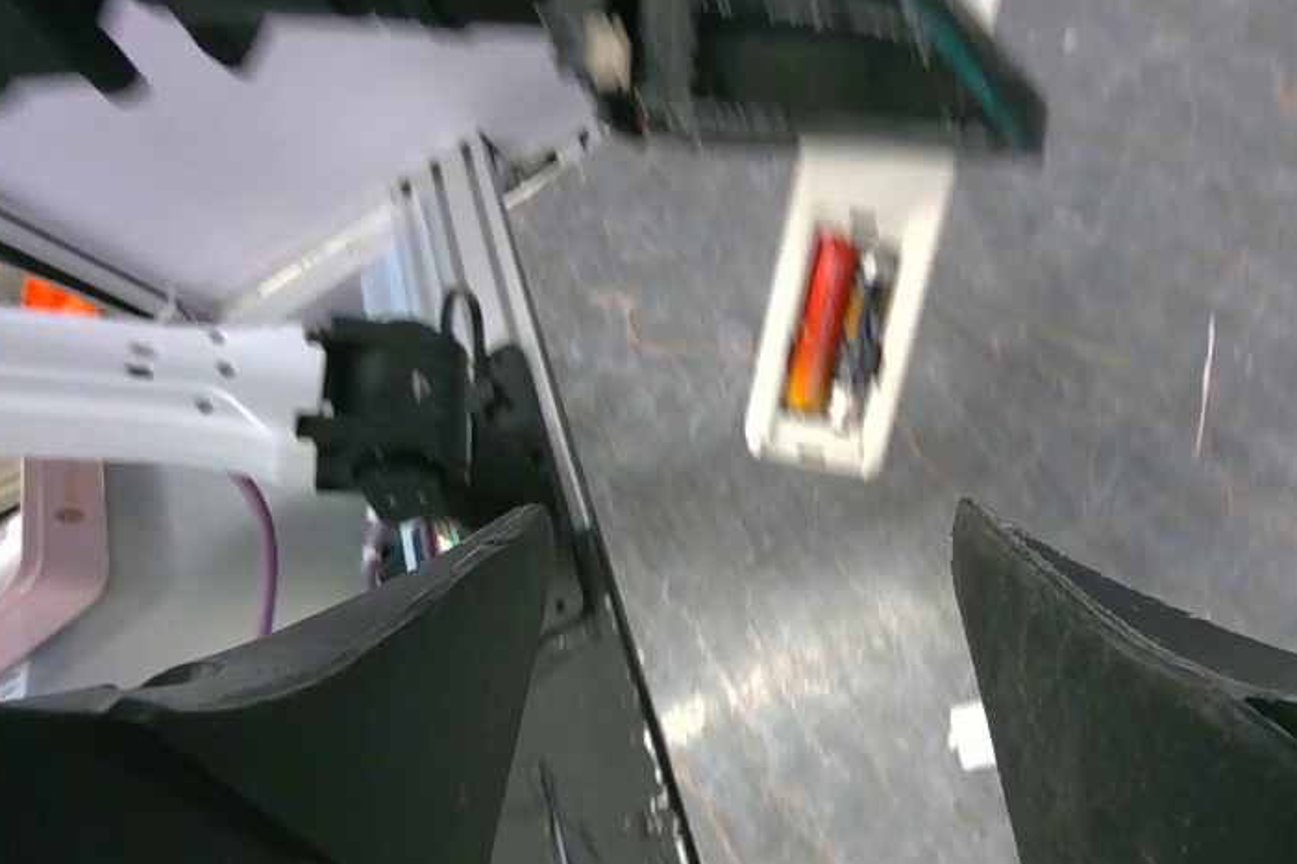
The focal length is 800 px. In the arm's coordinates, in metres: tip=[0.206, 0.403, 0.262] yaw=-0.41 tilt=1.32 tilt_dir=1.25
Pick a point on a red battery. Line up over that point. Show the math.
Red battery: pixel (811, 363)
Spot straight below the gripper: (939, 677)
Error right in the image ~ 0.006 m (measured in the arm's xy plane; from this camera angle, the point appears left of the landing spot)
Error up in the image ~ 0.047 m
Image right, in the arm's axes = (cos(yaw), sin(yaw)) = (cos(-0.41), sin(-0.41)) = (0.917, -0.399)
Image up, in the arm's axes = (-sin(yaw), cos(yaw)) = (0.399, 0.917)
Move = error right * image right + error up * image up = 0.006 * (0.917, -0.399) + 0.047 * (0.399, 0.917) = (0.024, 0.041) m
Goal = tip + move = (0.206, 0.403) + (0.024, 0.041) = (0.230, 0.444) m
Distance to move = sqrt(0.024**2 + 0.041**2) = 0.048 m
Lined up before the move (within 0.02 m)? 0.048 >= 0.02, so no
